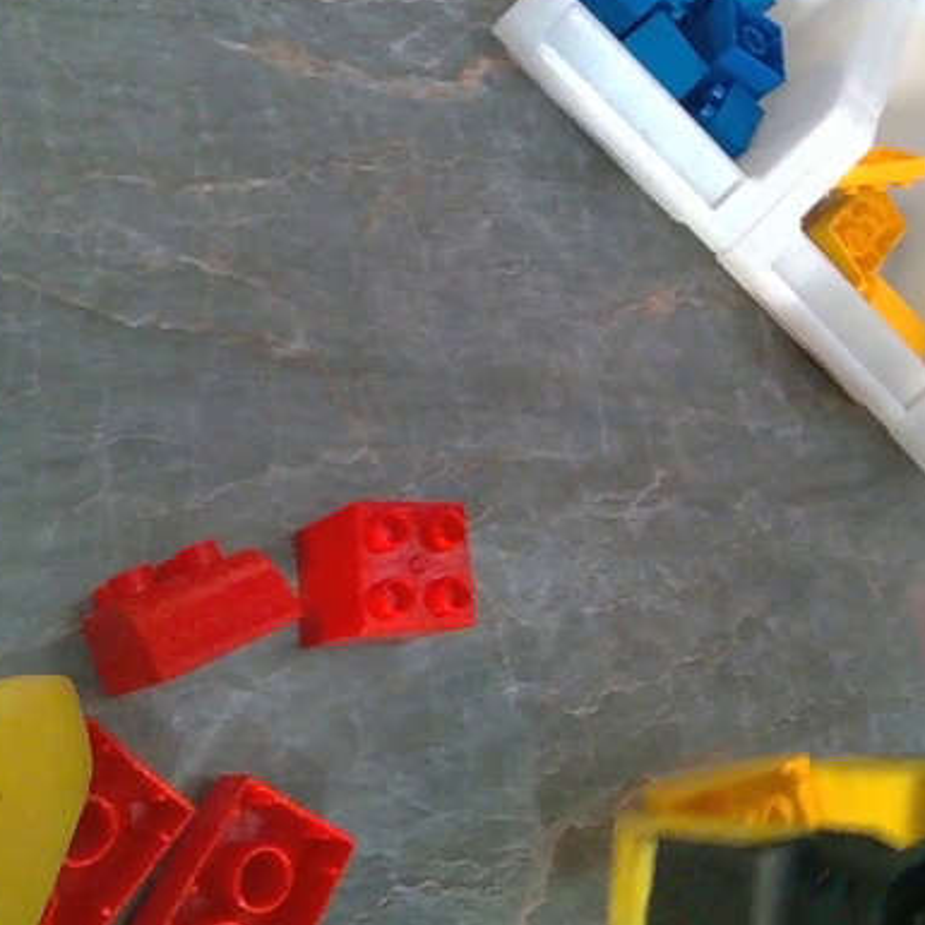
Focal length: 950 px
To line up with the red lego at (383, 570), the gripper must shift left.
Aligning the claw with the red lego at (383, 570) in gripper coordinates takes 38 mm left and 70 mm down.
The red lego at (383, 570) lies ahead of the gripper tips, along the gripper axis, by 114 mm.
